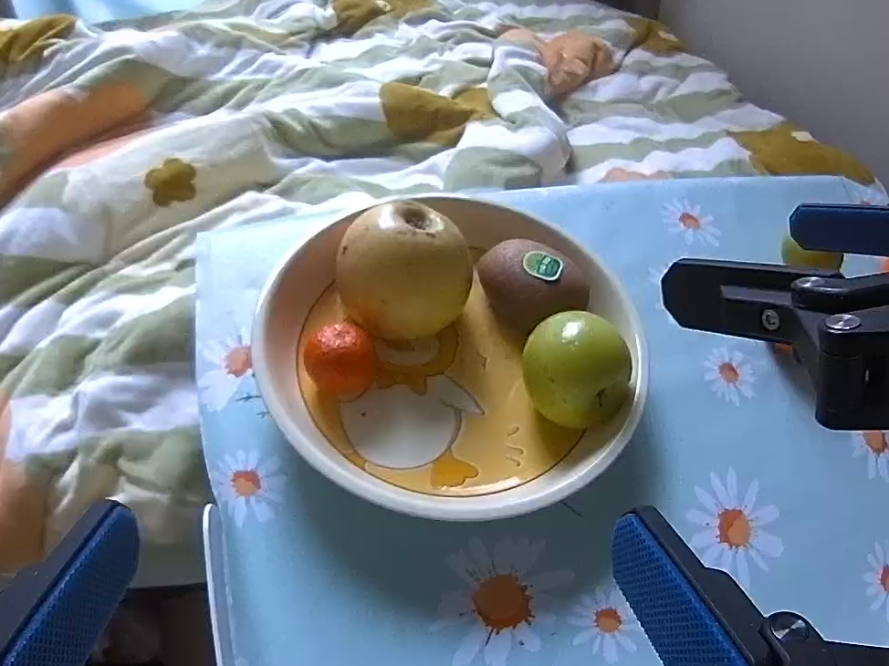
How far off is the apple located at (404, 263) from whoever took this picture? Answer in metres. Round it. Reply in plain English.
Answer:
The apple located at (404, 263) has a depth from the camera of 0.26 metres.
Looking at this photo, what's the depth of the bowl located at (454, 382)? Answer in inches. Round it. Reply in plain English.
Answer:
Relative to the camera, the bowl located at (454, 382) sits at a depth of 11 inches.
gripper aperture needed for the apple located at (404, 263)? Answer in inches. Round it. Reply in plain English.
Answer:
The apple located at (404, 263) has a width of 3 inches.
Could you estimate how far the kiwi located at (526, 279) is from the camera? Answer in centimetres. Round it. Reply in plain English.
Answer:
Along the camera's viewing axis, the kiwi located at (526, 279) is 28 centimetres out.
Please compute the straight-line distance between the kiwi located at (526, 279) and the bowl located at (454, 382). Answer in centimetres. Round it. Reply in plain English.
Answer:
The segment joining the kiwi located at (526, 279) and the bowl located at (454, 382) has a length of 7 centimetres.
